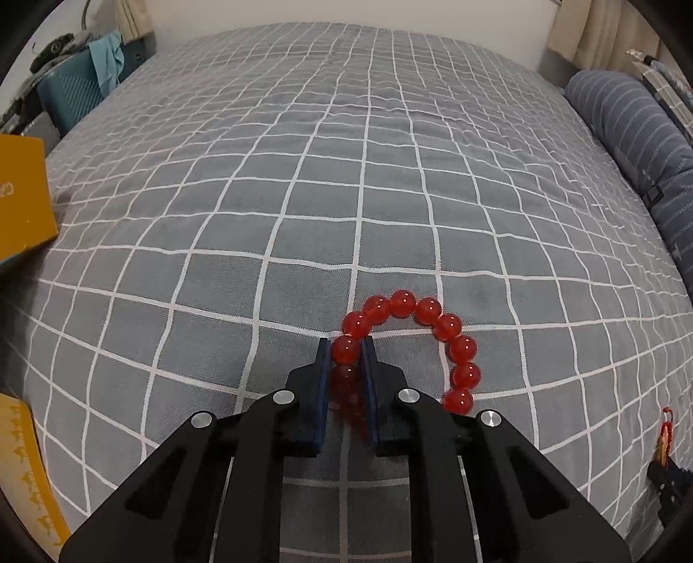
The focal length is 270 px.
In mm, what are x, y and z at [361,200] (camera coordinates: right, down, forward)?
(12, -57, 174)

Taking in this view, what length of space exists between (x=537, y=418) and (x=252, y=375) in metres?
0.145

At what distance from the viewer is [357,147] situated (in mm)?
214

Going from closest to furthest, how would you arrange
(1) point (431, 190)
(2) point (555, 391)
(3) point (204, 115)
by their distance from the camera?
(2) point (555, 391)
(1) point (431, 190)
(3) point (204, 115)

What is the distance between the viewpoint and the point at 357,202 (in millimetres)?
173

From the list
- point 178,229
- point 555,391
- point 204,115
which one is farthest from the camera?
point 204,115

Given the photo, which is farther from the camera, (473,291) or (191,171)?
(191,171)

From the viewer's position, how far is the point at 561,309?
135mm

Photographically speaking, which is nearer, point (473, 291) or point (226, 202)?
point (473, 291)

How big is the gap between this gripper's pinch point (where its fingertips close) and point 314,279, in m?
0.041

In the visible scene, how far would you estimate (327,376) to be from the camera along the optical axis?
0.295 feet

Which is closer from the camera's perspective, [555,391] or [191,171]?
[555,391]

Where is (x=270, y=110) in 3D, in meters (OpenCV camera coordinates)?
(-0.088, -0.209, 0.262)

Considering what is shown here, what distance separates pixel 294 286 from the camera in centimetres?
13.5

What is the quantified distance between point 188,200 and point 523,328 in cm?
24.1

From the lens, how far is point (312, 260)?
0.144 meters

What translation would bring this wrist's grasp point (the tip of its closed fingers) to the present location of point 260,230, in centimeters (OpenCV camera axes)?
(-5.1, -6.7, 2.3)

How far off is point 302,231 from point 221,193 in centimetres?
7.5

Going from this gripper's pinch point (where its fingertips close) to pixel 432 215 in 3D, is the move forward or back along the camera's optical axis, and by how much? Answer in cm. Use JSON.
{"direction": "forward", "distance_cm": 4.2}

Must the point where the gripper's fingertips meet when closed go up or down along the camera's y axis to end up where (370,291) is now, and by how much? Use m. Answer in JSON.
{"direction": "up", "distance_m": 0.031}

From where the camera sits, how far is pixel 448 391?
0.357 ft

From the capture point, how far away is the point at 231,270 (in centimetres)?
13.7

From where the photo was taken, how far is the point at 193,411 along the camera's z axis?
97mm

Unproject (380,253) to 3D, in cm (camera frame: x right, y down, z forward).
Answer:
(2.1, -1.7, 15.0)

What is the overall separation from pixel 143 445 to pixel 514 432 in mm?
150

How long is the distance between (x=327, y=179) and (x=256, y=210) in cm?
5.8

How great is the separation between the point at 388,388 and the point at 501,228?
0.518ft
